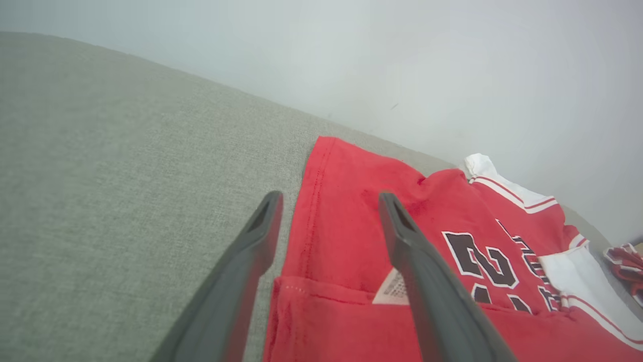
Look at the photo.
Q1. Could you estimate how far pixel (552, 14) is from the camera? Use inches.
A1. Approximately 15.7 in.

Q2. Could you estimate how far pixel (372, 336) is from the camera? Use inches.
A2. Approximately 5.1 in.

Q3. Could you estimate how far pixel (417, 166) is from the camera? Use inches.
A3. Approximately 12.9 in.

Q4. Could you estimate how far pixel (93, 163) is from the camera? Use inches.
A4. Approximately 6.1 in.

Q5. Could you estimate how far pixel (238, 65) is from the camera? Use inches.
A5. Approximately 17.4 in.

Q6. Could you estimate how far pixel (82, 304) is from the camera? Use inches.
A6. Approximately 4.2 in.

Q7. Range to pixel (207, 127)? Use inches.
A7. It's 8.7 in away.

